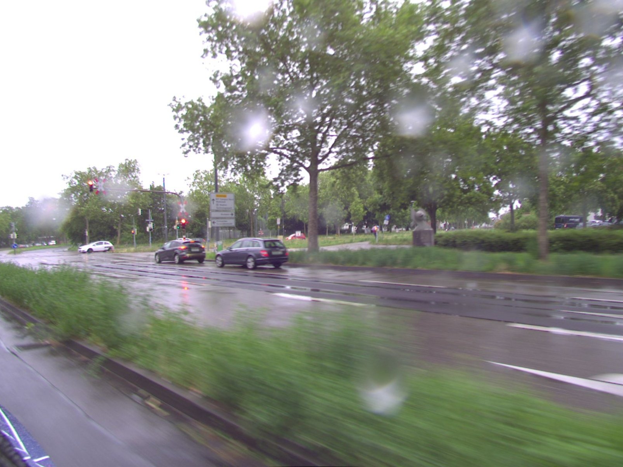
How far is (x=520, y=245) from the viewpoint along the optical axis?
21985mm

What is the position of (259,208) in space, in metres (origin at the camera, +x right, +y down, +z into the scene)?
(-9.94, -4.66, 74.80)

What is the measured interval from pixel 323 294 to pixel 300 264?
9.89 meters

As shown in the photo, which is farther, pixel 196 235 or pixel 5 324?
pixel 196 235

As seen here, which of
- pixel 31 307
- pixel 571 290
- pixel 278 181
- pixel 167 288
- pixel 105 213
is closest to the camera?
pixel 31 307

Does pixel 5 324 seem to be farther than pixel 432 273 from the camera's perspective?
No

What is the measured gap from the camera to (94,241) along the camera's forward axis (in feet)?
249

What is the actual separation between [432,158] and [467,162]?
2522mm

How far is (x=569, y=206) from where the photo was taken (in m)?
40.2

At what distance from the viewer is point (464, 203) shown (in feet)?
124

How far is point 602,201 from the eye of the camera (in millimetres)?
38977

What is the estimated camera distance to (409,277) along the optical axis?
605 inches

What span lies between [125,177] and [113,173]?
3.50 meters

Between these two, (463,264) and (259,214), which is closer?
(463,264)

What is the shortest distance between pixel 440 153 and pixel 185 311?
24.5 m

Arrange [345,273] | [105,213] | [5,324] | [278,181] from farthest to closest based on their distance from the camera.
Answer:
[105,213] → [278,181] → [345,273] → [5,324]

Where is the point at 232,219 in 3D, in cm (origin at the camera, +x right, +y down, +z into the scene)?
(-624, -111, 3095)

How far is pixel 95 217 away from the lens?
6437 cm

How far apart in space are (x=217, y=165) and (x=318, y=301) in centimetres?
1122

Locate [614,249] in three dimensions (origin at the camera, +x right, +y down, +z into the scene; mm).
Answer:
(15000, 772, 18982)

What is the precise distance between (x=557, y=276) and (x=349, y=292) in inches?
267

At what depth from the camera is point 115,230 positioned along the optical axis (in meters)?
77.9

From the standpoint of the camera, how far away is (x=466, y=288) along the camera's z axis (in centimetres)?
1400
